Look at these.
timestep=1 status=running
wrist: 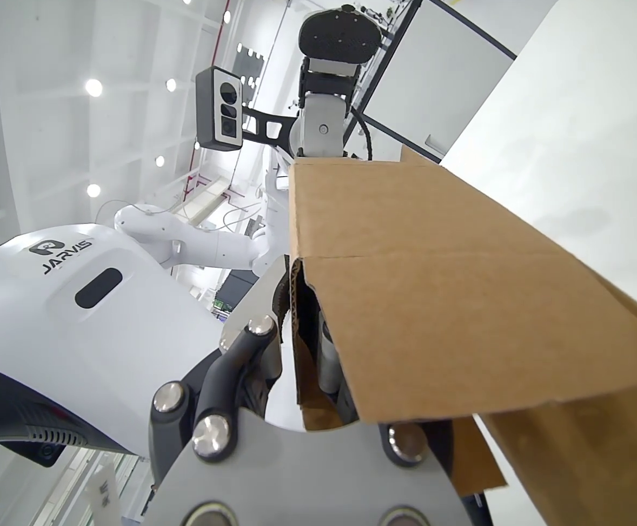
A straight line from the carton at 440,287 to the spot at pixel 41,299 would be 38.0cm long.
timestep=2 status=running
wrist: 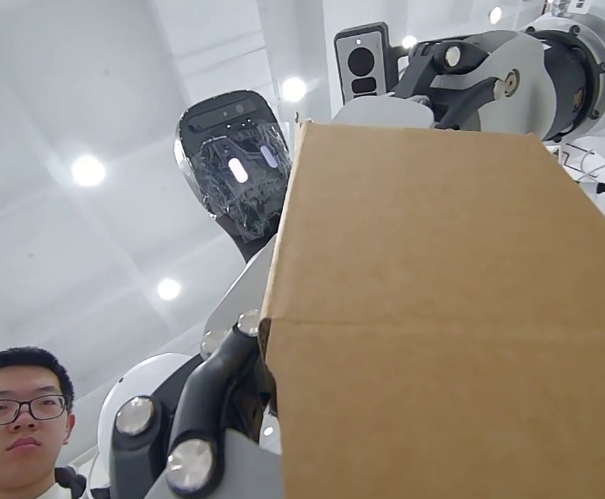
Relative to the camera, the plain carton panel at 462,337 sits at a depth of 5.7cm.
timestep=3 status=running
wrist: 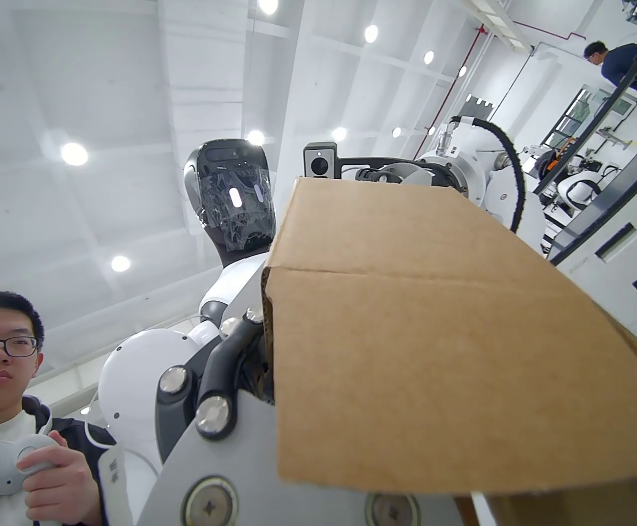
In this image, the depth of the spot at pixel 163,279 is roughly 445.6cm.
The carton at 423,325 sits 5.4cm from the camera.
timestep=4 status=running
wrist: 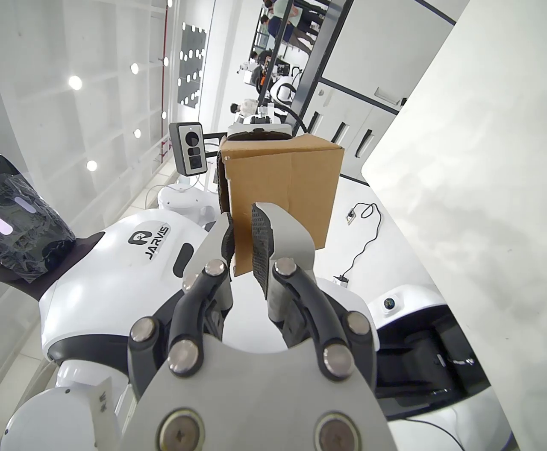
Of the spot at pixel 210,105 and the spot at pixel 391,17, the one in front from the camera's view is the spot at pixel 391,17.
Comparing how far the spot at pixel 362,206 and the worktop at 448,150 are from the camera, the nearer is the worktop at 448,150.
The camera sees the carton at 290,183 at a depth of 13.8cm.
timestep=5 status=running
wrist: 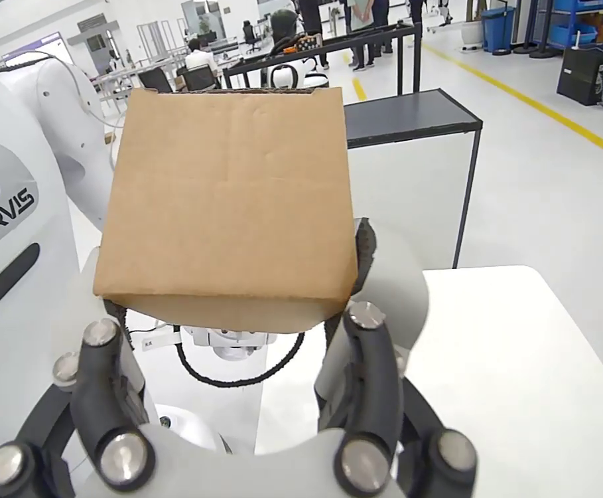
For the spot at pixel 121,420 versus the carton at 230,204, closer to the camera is the spot at pixel 121,420.
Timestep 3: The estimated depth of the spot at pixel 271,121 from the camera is 401.1cm.
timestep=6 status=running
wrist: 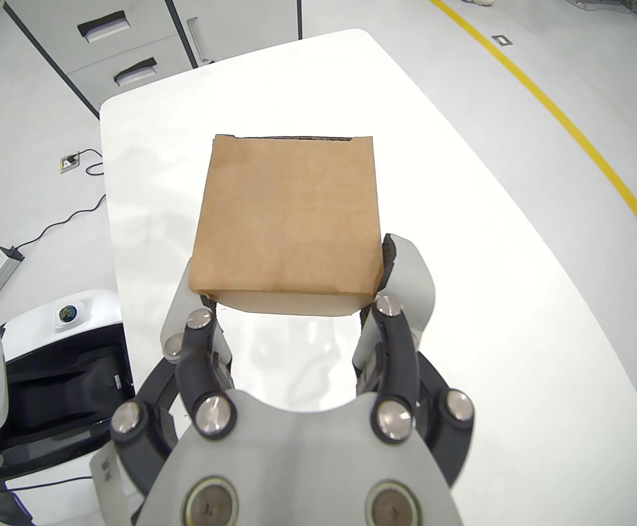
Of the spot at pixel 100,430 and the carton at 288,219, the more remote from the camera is the spot at pixel 100,430.
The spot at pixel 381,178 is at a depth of 38.6cm.
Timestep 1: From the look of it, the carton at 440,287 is 8.4cm from the camera.
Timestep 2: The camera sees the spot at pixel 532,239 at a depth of 7.2cm.
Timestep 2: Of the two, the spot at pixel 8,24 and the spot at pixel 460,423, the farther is the spot at pixel 8,24.
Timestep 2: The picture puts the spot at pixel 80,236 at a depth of 382.5cm.
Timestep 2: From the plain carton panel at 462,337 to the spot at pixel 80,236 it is 454.3cm.
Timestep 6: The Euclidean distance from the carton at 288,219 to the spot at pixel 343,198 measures 2.6cm.
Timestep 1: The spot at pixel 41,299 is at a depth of 25.7cm.
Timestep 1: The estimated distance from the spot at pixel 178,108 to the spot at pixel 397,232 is 650.9cm.
